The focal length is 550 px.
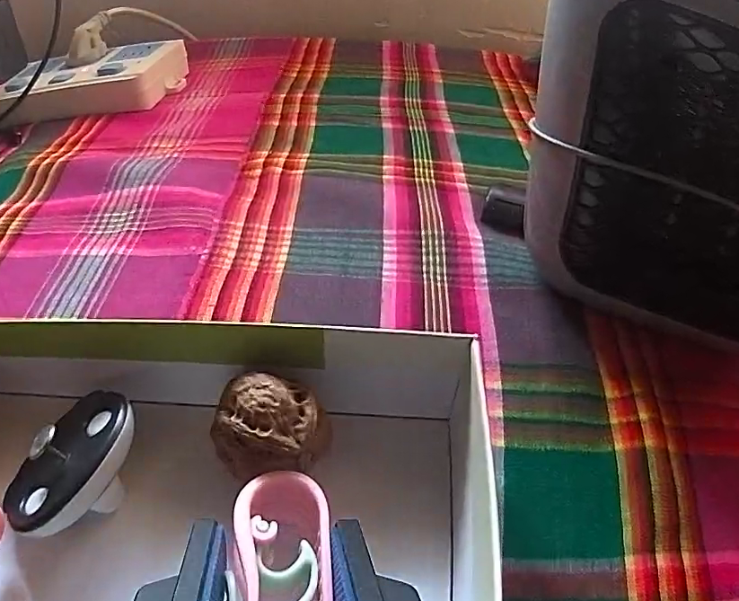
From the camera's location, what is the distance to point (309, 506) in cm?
11.7

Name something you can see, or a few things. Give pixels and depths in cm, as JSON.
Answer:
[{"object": "grey heater", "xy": [697, 155], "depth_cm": 14.0}]

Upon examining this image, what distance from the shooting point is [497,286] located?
0.668 feet

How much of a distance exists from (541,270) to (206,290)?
0.401ft

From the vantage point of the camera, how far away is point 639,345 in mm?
186

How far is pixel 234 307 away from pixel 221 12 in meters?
0.365

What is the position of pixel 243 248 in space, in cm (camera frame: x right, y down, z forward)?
(-4.9, -2.1, 21.4)

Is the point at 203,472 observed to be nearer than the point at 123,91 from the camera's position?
Yes

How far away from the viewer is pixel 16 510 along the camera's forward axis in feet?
0.365

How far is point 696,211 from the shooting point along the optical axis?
5.91 inches

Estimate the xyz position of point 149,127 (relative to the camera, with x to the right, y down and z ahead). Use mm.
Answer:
(-125, -108, 301)

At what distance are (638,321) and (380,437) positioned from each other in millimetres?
107

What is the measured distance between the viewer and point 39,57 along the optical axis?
44.0 centimetres

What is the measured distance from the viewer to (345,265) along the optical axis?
0.209 m

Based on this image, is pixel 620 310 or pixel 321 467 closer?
pixel 321 467

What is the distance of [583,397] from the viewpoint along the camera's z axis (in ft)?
0.553

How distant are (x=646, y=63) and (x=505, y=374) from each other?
0.107 m

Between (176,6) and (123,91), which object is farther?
(176,6)
